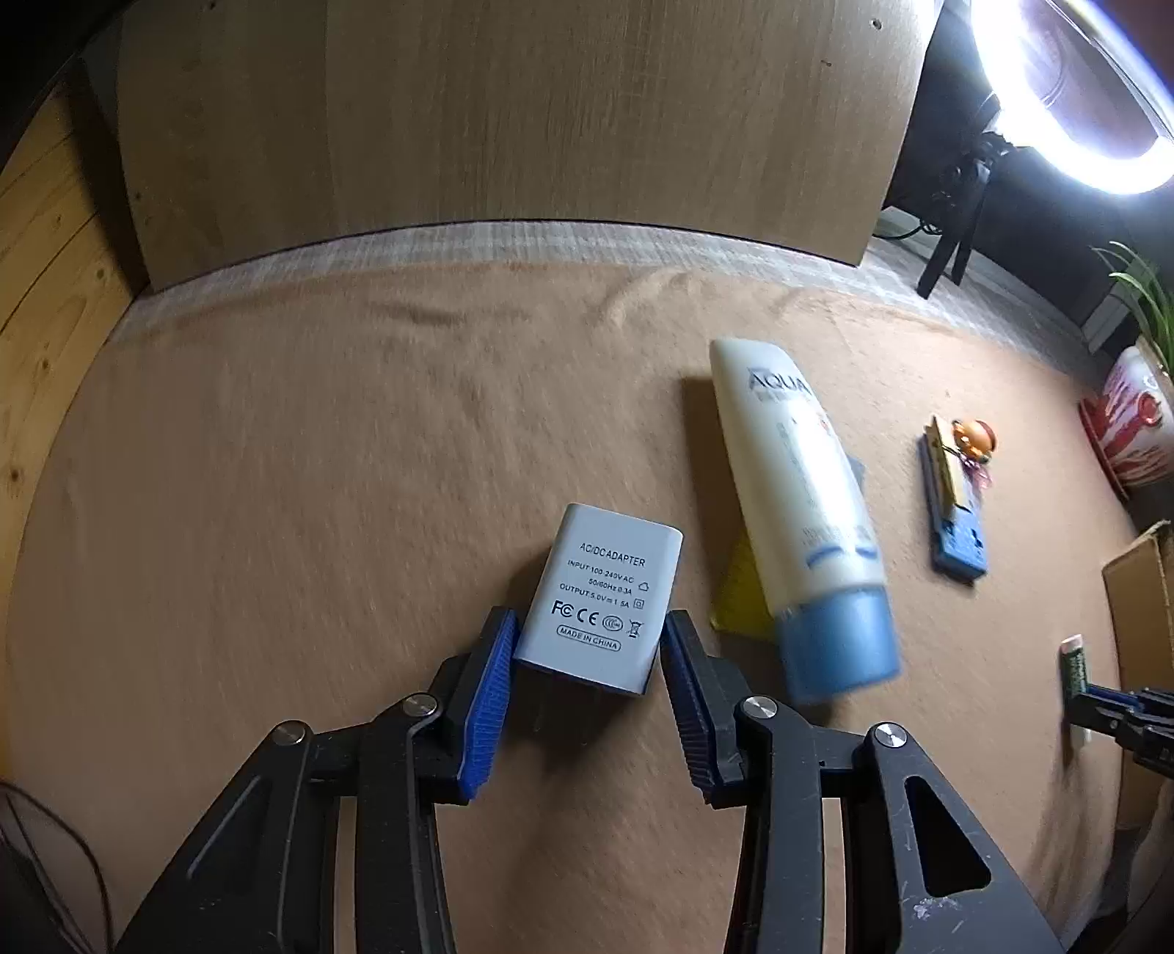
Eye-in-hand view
If the arm picks up objects in order from the right of the image to the left, which does it grab first, the white charger or the blue cap at 837,643? The blue cap.
Could the gripper sweep through the whole right half of the photo and hit the blue cap at 837,643? Yes.
Coming at the white charger from the same side as the blue block at 955,541: is that the left or right in the camera image? Right.
